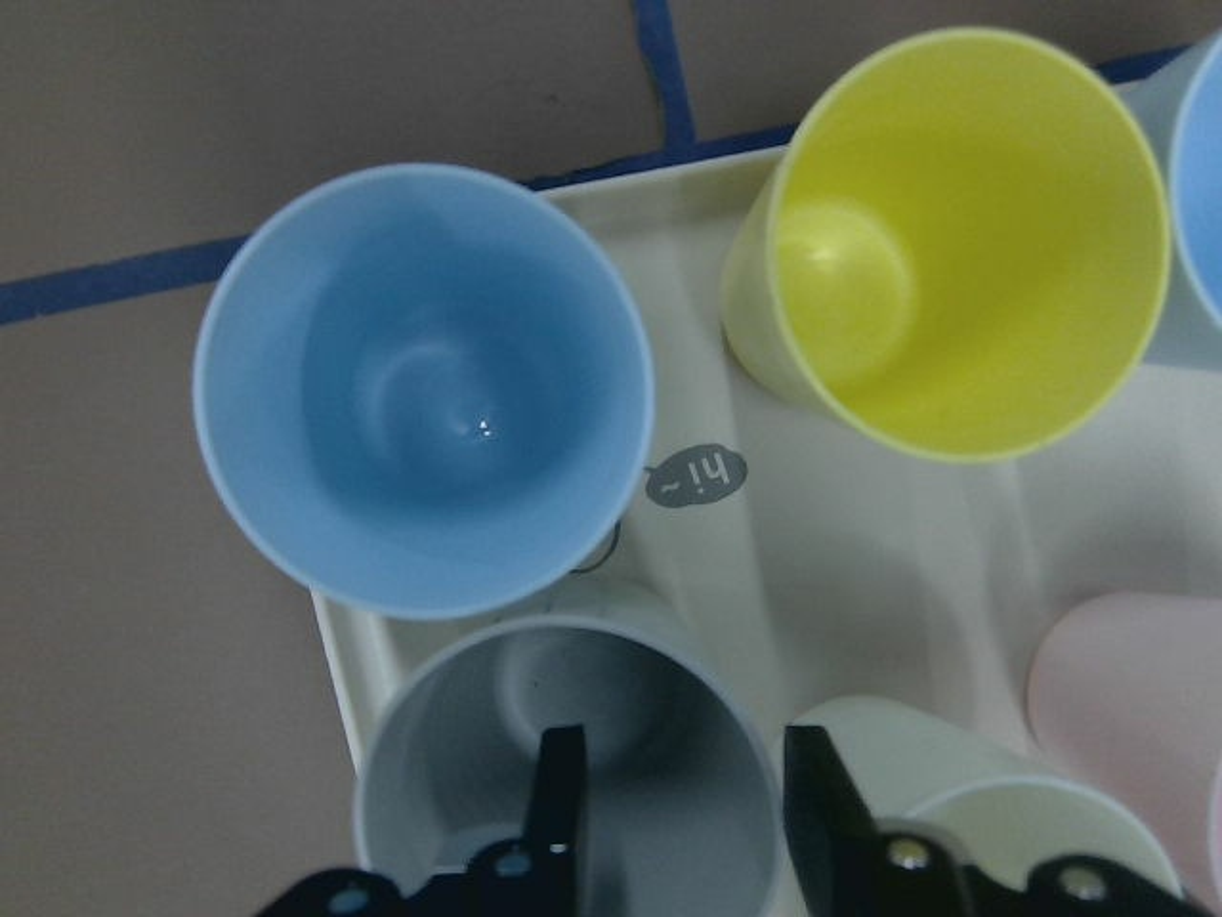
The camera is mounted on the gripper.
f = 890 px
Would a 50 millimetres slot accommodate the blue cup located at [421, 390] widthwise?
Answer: nope
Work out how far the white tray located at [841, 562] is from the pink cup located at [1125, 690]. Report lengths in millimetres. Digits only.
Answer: 74
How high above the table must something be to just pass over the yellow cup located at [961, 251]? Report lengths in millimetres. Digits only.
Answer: 84
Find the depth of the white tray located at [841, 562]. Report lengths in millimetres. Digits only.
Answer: 248
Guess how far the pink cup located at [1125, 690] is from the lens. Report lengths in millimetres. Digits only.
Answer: 214
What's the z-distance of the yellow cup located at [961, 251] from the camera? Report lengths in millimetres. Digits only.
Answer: 216
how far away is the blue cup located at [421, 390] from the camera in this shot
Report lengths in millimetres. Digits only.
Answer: 227
